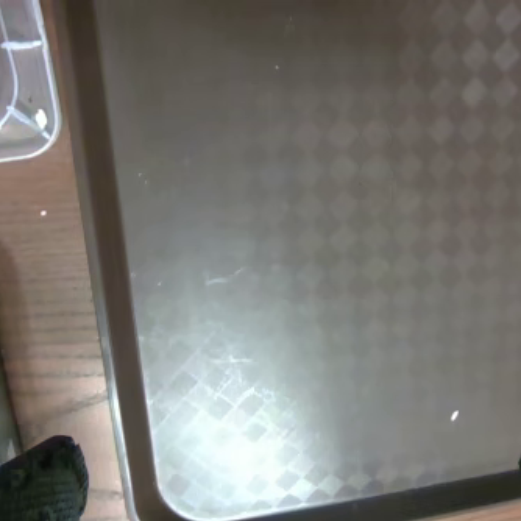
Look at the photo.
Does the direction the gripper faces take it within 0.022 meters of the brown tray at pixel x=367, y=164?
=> No.
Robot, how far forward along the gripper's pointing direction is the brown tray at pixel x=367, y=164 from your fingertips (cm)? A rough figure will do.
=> Roughly 19 centimeters.
